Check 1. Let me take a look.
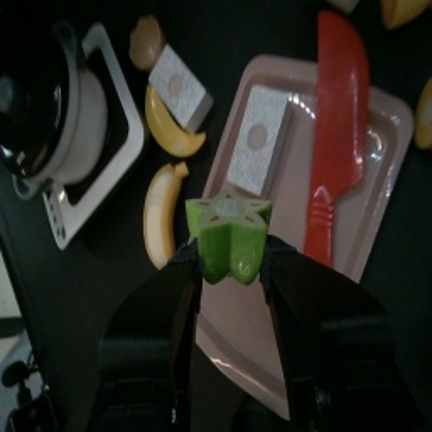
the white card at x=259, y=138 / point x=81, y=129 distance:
186 millimeters
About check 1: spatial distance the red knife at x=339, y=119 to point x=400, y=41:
69 millimeters
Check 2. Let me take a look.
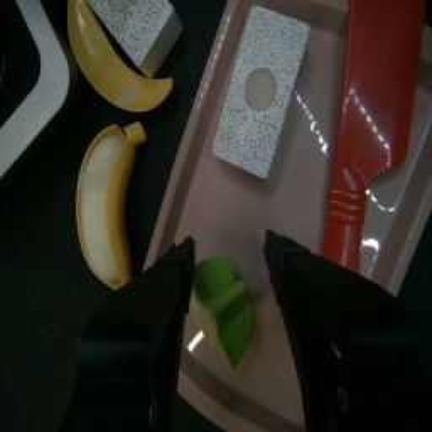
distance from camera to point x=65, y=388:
216 millimeters
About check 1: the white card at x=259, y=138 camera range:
238 millimeters
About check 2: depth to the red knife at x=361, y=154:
156 millimeters
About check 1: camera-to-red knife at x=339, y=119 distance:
217 millimeters
